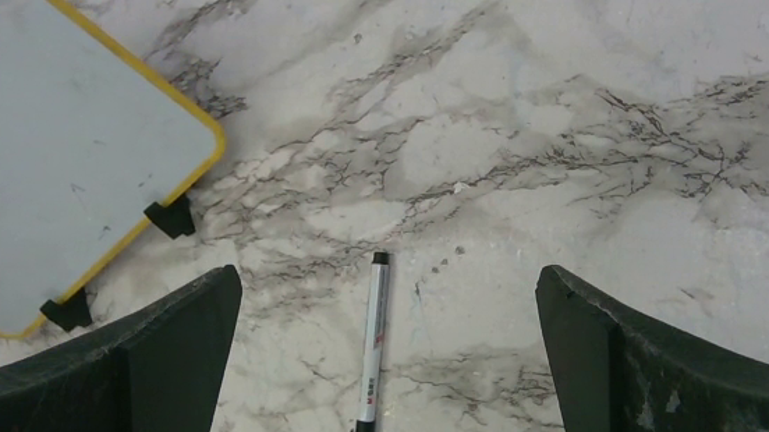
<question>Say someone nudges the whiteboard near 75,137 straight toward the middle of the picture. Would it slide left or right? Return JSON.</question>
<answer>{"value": "right"}</answer>
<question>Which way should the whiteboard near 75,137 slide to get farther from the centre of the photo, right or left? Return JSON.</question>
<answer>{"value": "left"}</answer>
